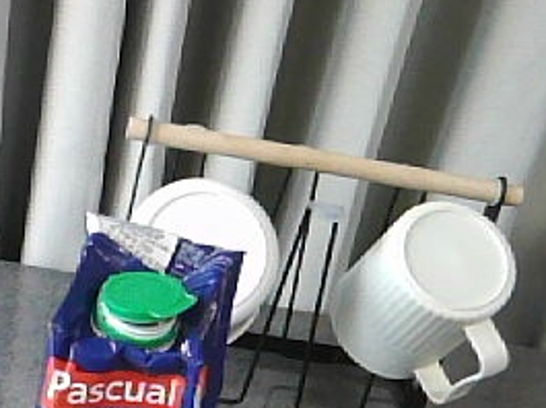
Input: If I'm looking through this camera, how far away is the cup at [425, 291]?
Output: 56.9 centimetres.
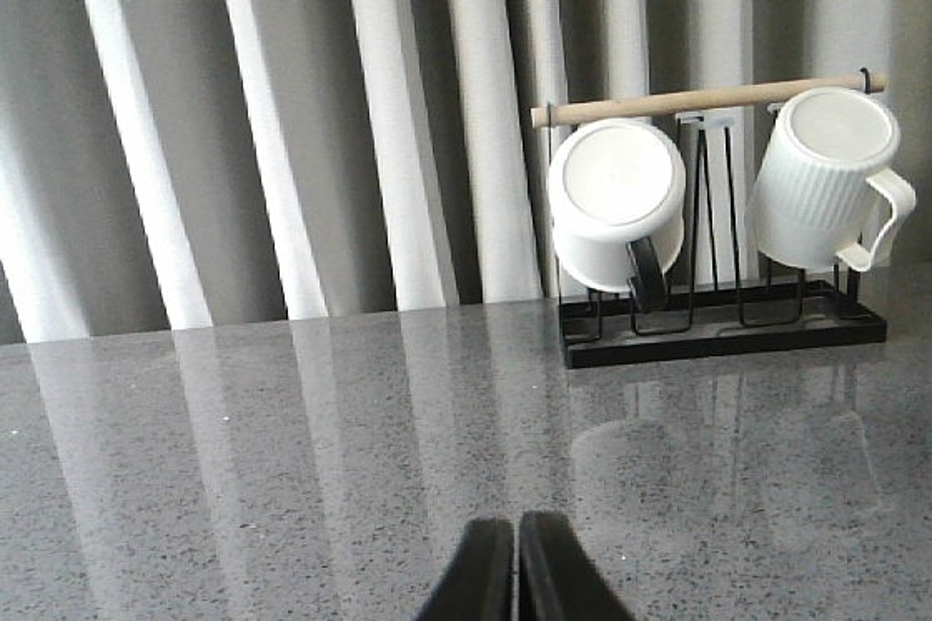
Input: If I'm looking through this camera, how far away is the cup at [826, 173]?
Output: 51.3 centimetres.
